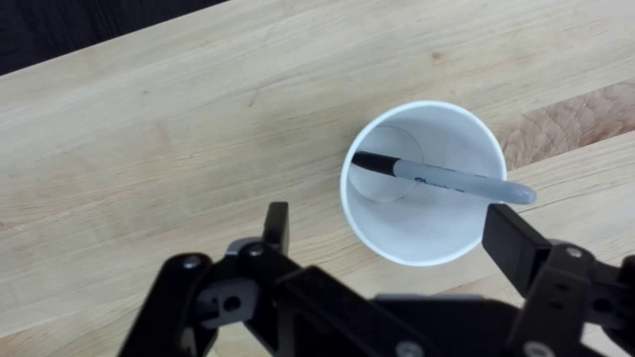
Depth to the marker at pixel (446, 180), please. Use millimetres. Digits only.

207

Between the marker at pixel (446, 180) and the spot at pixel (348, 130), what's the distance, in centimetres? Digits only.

10.5

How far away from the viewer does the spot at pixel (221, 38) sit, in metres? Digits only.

0.275

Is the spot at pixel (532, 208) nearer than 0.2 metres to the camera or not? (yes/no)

No.

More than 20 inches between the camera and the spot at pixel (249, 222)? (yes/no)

No.

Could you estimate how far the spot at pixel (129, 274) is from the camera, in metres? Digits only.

0.300

